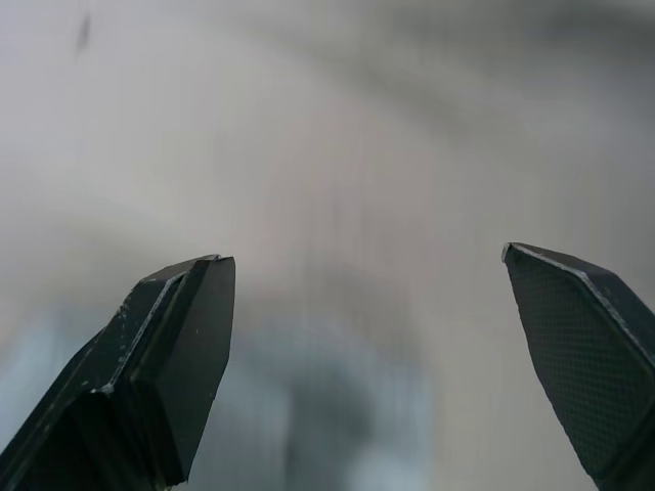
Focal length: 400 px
What distance separates point (387, 462) from the camera in m? Roughly is fine. 0.13 m
Estimate depth: point (413, 445). Report lengths in m. Roughly is fine. 0.14 m
which one is more distant point (396, 412) or point (192, 286) Point (396, 412)
